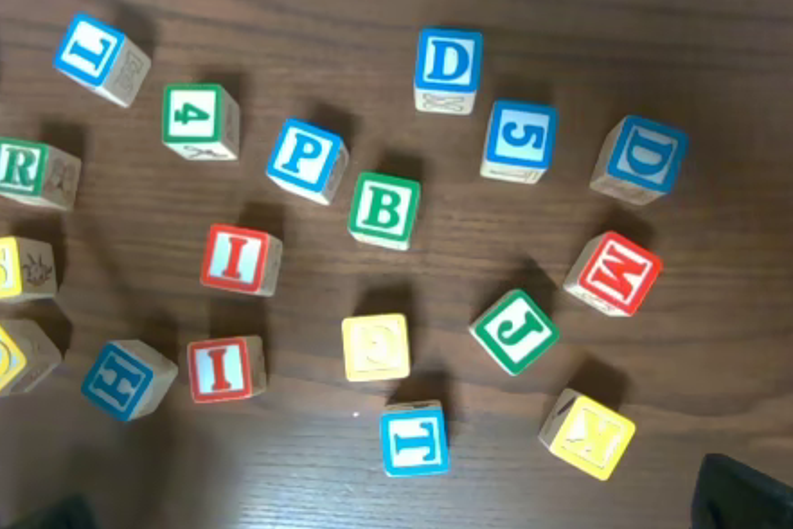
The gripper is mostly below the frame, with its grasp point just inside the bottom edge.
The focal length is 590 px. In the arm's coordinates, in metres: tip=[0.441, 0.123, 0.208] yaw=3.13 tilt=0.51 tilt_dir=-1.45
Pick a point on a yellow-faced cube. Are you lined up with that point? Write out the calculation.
Yellow-faced cube: pixel (376, 358)
Spot straight below the gripper: (408, 412)
Error right in the image ≈ -0.015 m
Error up in the image ≈ 0.025 m
Image right, in the arm's axes = (cos(yaw), sin(yaw)) = (cos(3.13), sin(3.13)) = (-1.000, 0.012)
Image up, in the arm's axes = (-sin(yaw), cos(yaw)) = (-0.012, -1.000)
Move = error right × image right + error up × image up = -0.015 × (-1.000, 0.012) + 0.025 × (-0.012, -1.000) = (0.015, -0.025) m
Target = tip + move = (0.441, 0.123) + (0.015, -0.025) = (0.456, 0.098) m
Distance to move = √(0.015² + (-0.025)²) = 0.029 m
Lined up (within 0.02 m)? 0.029 ≥ 0.02, so no
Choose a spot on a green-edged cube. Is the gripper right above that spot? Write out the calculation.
Green-edged cube: pixel (513, 330)
Spot straight below the gripper: (408, 412)
Error right in the image ≈ 0.049 m
Error up in the image ≈ 0.039 m
Image right, in the arm's axes = (cos(yaw), sin(yaw)) = (cos(3.13), sin(3.13)) = (-1.000, 0.012)
Image up, in the arm's axes = (-sin(yaw), cos(yaw)) = (-0.012, -1.000)
Move = error right × image right + error up × image up = 0.049 × (-1.000, 0.012) + 0.039 × (-0.012, -1.000) = (-0.049, -0.038) m
Target = tip + move = (0.441, 0.123) + (-0.049, -0.038) = (0.392, 0.085) m
Distance to move = √((-0.049)² + (-0.038)²) = 0.062 m
Lined up (within 0.02 m)? 0.062 ≥ 0.02, so no
